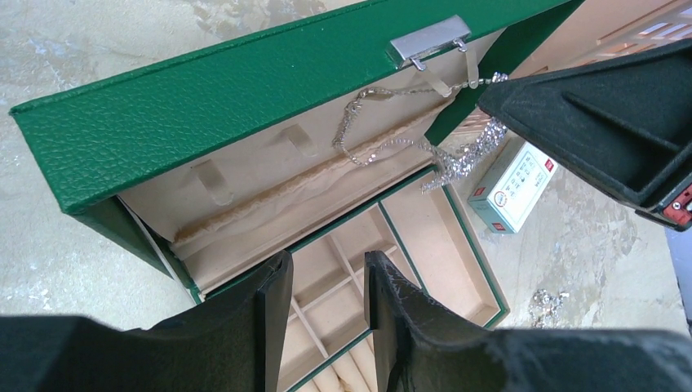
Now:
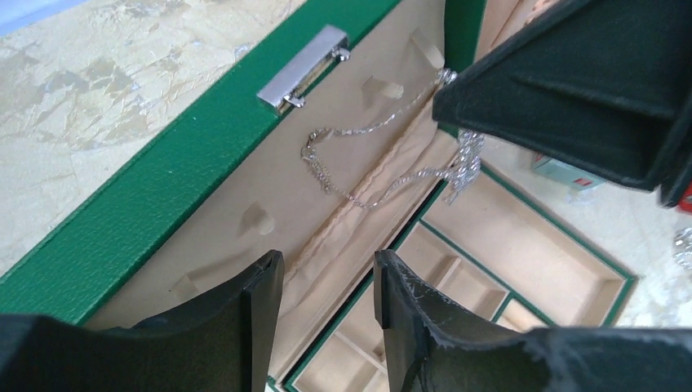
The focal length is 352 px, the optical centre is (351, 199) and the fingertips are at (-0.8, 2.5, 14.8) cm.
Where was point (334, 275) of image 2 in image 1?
[292, 216]
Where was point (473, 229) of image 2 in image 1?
[412, 228]
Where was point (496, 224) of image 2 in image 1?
[430, 231]
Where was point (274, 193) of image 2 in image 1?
[308, 123]
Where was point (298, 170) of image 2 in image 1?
[338, 113]
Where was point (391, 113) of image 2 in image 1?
[414, 103]
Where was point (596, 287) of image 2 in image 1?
[477, 308]
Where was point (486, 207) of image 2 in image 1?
[429, 215]
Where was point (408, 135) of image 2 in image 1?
[409, 128]
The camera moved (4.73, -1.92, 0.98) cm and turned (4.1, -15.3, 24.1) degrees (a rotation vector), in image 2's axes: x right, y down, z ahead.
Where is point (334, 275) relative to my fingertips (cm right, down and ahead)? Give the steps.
In image 1: (292, 216)
Lens distortion: small
Without the rotation = (292, 216) rotated by (-4.1, 15.3, -24.1) degrees = (401, 244)
Shift in x = 401 - 334 = 67 px
Pixels from centre = 401 - 351 = 50 px
Depth = (focal length · move right - pixels from centre · move ahead) / shift = (352 · 4.73 - 50 · 0.98) / 67 = (1664.96 - 49) / 67 = 1615.96 / 67 = 24.1 cm
Right of the camera = (x - centre x) · depth / focal length = (334 - 351) · 24.1 / 352 = -1.2 cm
Down from the camera = (y - centre y) · depth / focal length = (275 - 199) · 24.1 / 352 = 5.2 cm
Offset = (right, down, depth) - fingertips = (-1.2, 5.2, 24.1) - (-0.8, 2.5, 14.8) = (-0.4, 2.7, 9.3) cm
Between the fingers? no
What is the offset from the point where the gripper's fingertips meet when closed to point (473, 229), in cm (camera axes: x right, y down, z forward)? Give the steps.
In image 1: (412, 228)
Lens distortion: small
Without the rotation = (412, 228) rotated by (-4.1, 15.3, -24.1) degrees = (527, 206)
Shift in x = 527 - 473 = 54 px
Pixels from centre = 527 - 351 = 176 px
Depth = (focal length · move right - pixels from centre · move ahead) / shift = (352 · 4.73 - 176 · 0.98) / 54 = (1664.96 - 172.48) / 54 = 1492.48 / 54 = 27.6 cm
Right of the camera = (x - centre x) · depth / focal length = (473 - 351) · 27.6 / 352 = 9.6 cm
Down from the camera = (y - centre y) · depth / focal length = (229 - 199) · 27.6 / 352 = 2.4 cm
Offset = (right, down, depth) - fingertips = (9.6, 2.4, 27.6) - (-0.8, 2.5, 14.8) = (10.4, -0.1, 12.8) cm
Between the fingers? no
